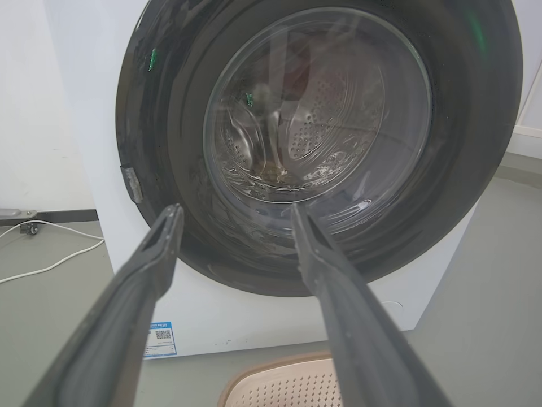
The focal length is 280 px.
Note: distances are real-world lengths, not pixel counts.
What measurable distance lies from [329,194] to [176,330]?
0.393 m

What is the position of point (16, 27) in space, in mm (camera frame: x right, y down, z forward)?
(-730, -507, 678)

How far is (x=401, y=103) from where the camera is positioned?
1.315ft

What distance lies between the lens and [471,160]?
0.403 metres

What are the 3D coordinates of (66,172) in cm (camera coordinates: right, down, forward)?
(-75.7, -11.4, 94.4)

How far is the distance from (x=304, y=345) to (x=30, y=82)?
1090mm

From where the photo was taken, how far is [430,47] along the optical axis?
0.331 meters

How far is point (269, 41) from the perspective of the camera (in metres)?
0.317

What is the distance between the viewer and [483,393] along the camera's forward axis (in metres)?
0.575

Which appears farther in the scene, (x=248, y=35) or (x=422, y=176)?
(x=422, y=176)

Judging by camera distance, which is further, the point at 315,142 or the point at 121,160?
the point at 315,142

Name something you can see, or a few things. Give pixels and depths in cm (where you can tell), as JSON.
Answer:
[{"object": "basket", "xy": [279, 384], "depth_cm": 47.1}, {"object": "closed glass door", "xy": [318, 113]}]

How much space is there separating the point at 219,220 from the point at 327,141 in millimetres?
214

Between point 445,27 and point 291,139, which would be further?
point 291,139

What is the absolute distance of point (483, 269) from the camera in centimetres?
88.5

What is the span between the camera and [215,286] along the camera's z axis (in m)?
0.488

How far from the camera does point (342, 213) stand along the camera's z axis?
0.474 meters

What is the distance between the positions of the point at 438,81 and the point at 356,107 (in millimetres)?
106
